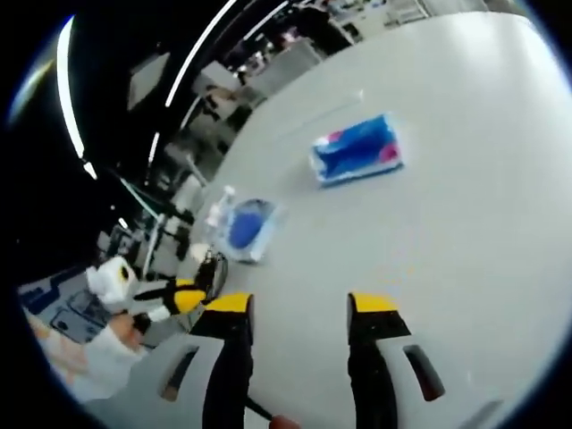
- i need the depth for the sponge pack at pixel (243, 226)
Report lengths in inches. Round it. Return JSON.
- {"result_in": 15}
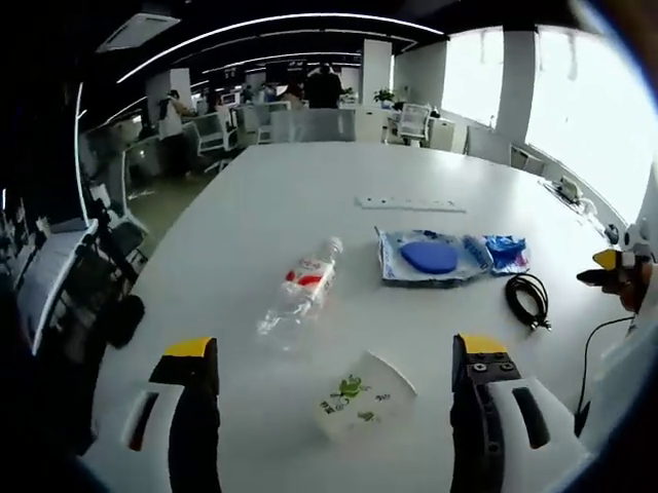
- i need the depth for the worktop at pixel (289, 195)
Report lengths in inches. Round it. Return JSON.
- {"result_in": 20}
